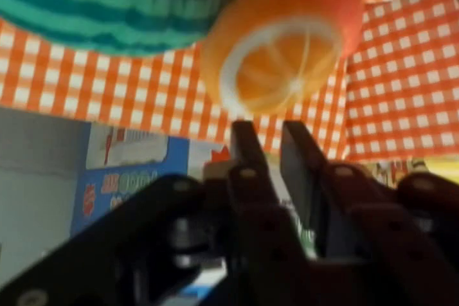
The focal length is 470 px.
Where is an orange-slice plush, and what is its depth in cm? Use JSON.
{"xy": [283, 33], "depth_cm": 18.0}
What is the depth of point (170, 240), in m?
0.117
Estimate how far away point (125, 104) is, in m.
0.217
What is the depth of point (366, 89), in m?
0.267
